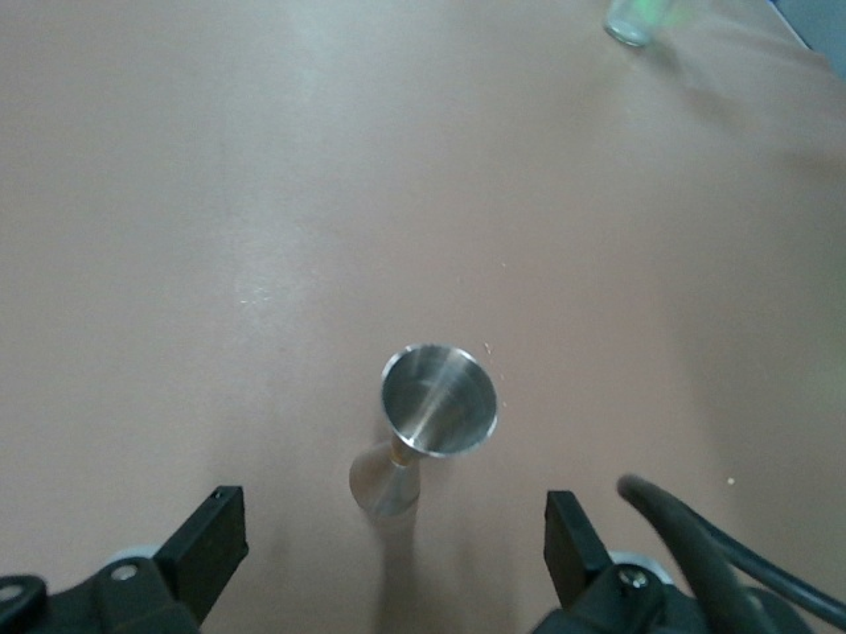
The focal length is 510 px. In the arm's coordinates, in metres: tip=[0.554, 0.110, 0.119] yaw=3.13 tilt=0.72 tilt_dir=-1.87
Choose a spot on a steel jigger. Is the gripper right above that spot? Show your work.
Steel jigger: pixel (430, 420)
Going straight down, the gripper lands at: (352, 574)
Error right in the image: about 0.021 m
Error up in the image: about 0.052 m
Image right, in the arm's axes = (cos(yaw), sin(yaw)) = (cos(3.13), sin(3.13)) = (-1.000, 0.012)
Image up, in the arm's axes = (-sin(yaw), cos(yaw)) = (-0.012, -1.000)
Move = error right * image right + error up * image up = 0.021 * (-1.000, 0.012) + 0.052 * (-0.012, -1.000) = (-0.022, -0.052) m
Goal = tip + move = (0.554, 0.110) + (-0.022, -0.052) = (0.532, 0.058) m
Distance to move = sqrt((-0.022)^2 + (-0.052)^2) = 0.056 m
Lined up (within 0.02 m)? 0.056 >= 0.02, so no
